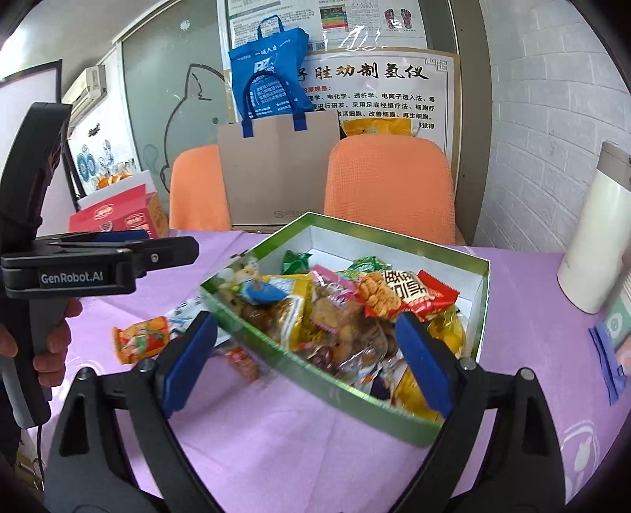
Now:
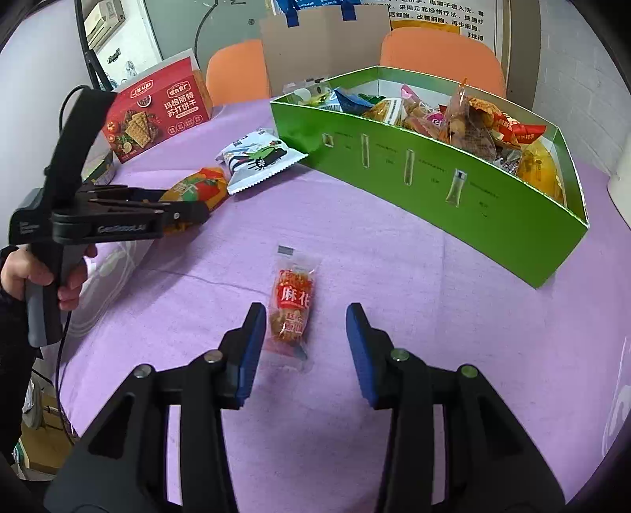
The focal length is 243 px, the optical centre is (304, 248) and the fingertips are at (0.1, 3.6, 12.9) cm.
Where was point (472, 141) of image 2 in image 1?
[361, 344]
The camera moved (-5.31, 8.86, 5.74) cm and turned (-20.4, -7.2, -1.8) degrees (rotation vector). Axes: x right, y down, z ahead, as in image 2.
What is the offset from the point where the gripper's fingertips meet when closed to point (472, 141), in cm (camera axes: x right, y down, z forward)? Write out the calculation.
Match in image 1: (361, 344)
Lens distortion: too large to triangulate
Estimated depth ≈ 13.0 cm
Right of the camera ≈ 12.0 cm
Down from the camera ≈ -7.6 cm
From the fingertips = (right, down, depth) - fingertips = (12.0, -7.6, 13.0) - (0.1, 3.6, 12.9) = (11.9, -11.2, 0.1) cm
Between the fingers? no
